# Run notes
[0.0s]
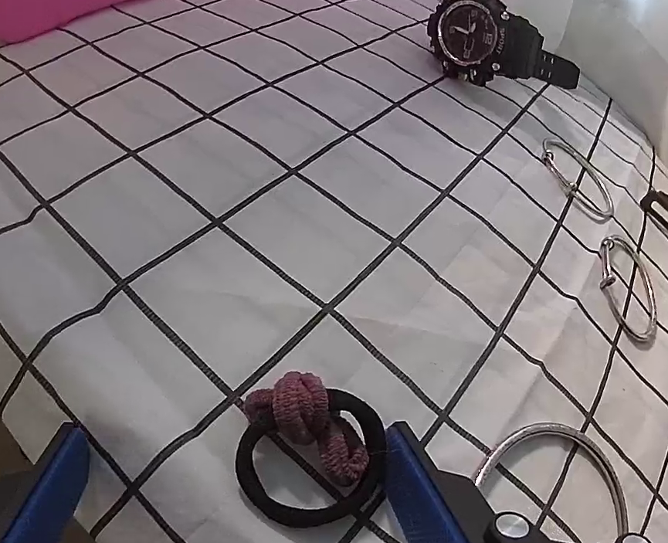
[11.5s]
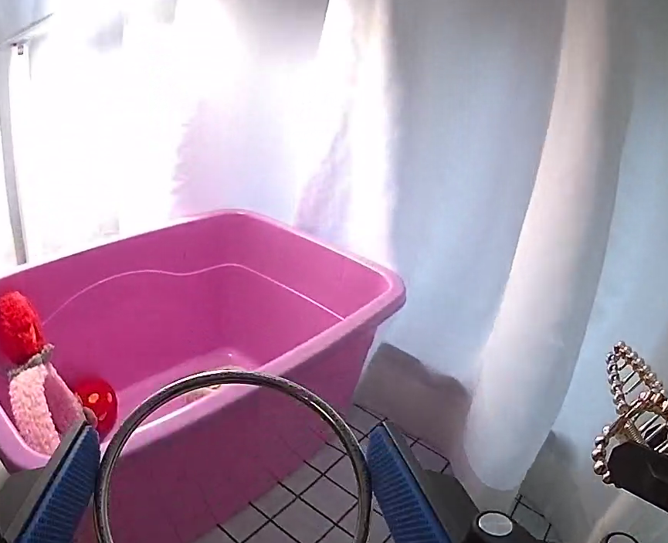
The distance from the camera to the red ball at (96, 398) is 42.1 centimetres.
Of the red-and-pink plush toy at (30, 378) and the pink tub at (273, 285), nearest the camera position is the red-and-pink plush toy.
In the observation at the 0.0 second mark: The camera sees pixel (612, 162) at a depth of 25.7 centimetres.
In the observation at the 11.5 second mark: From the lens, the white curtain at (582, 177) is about 27.9 centimetres away.
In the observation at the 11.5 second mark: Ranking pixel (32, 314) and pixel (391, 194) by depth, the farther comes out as pixel (391, 194).
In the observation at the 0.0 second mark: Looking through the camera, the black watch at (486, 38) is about 22.9 centimetres away.
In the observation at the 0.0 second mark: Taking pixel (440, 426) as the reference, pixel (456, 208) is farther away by 5.5 centimetres.
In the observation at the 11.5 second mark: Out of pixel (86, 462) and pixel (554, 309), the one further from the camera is pixel (554, 309).
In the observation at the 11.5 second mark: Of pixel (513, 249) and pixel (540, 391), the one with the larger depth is pixel (513, 249).
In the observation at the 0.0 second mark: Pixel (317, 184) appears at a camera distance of 17.4 centimetres.
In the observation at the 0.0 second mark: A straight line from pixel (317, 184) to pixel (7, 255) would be 11.2 centimetres long.
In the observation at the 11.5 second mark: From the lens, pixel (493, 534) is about 7.0 centimetres away.
